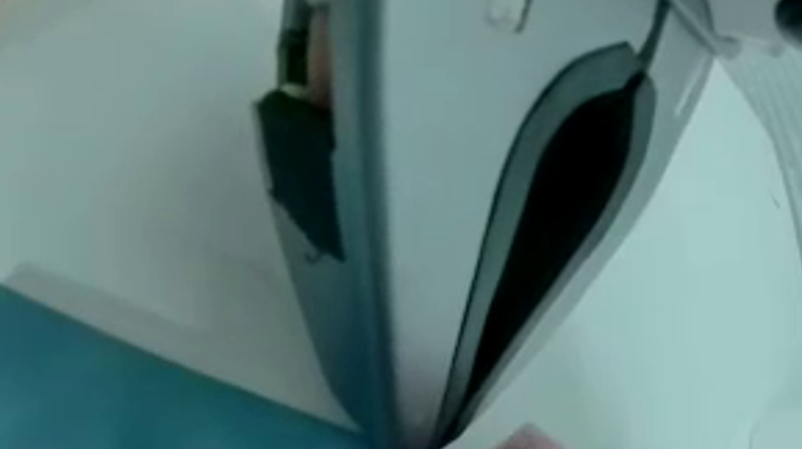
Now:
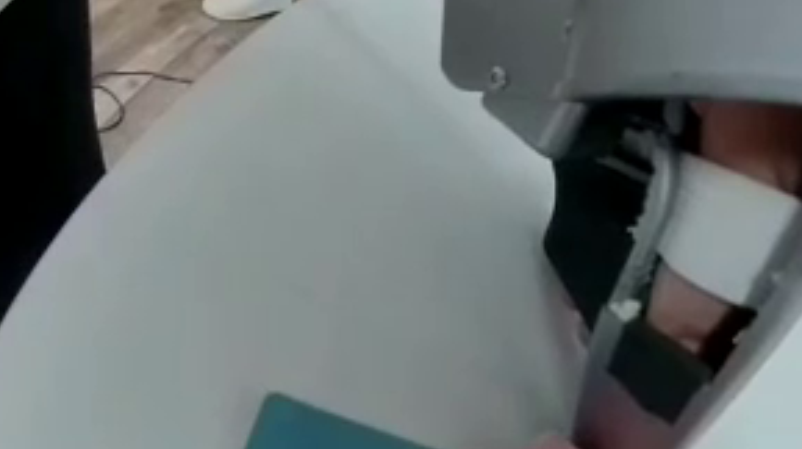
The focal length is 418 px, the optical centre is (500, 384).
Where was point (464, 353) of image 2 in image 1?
[216, 245]
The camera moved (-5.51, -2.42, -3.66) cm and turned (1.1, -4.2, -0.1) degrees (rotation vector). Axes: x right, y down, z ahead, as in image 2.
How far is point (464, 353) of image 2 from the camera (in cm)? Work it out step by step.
In image 1: (216, 245)
Lens distortion: too large to triangulate
Estimated depth ≈ 13.6 cm
